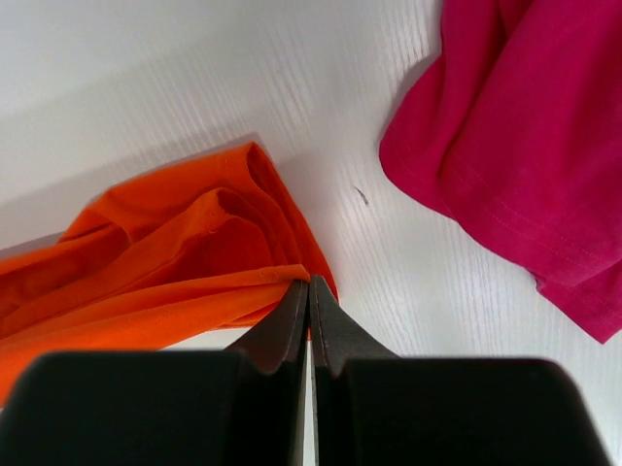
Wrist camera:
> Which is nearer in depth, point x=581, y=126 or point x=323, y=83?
point x=581, y=126
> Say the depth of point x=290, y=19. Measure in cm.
about 17.4 cm
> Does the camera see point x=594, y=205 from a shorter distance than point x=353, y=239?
yes
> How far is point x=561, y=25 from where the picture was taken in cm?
about 13.0 cm
